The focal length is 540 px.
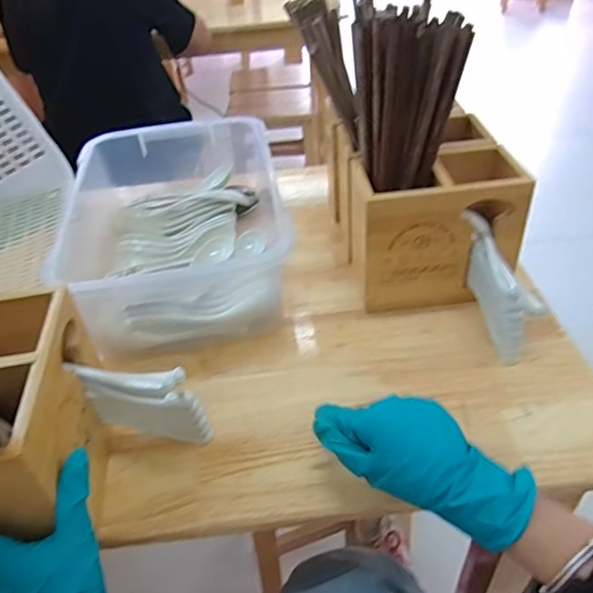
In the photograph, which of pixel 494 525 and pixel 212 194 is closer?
pixel 494 525

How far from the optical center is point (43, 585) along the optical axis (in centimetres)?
35.0

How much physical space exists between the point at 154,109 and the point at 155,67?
104 millimetres

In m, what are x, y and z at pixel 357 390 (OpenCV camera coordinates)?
(0.059, 0.092, 0.525)

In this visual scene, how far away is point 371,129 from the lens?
53.2 cm

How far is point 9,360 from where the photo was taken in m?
0.388

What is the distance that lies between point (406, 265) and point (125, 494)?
1.146 ft

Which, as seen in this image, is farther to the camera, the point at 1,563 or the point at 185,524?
the point at 185,524

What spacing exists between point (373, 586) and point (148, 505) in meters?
0.205

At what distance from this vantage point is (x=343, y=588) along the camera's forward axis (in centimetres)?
45.8

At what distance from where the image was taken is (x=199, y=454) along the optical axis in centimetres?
48.2

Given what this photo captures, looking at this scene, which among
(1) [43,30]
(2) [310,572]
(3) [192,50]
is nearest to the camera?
(2) [310,572]

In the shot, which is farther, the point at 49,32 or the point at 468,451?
the point at 49,32

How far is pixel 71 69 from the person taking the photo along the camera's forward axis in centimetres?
138.8

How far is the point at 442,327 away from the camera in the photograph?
584 millimetres

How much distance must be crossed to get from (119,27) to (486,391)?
4.379 ft

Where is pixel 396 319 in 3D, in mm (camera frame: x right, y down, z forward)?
(110, 26, 593)

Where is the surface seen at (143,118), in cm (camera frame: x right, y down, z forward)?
(-41.4, -48.3, 145.5)

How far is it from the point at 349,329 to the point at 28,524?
351 millimetres

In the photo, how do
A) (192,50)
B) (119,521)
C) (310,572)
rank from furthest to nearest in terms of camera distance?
(192,50) → (310,572) → (119,521)

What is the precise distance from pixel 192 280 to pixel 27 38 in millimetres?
1195

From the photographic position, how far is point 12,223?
791 millimetres

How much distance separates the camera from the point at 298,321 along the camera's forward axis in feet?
1.955
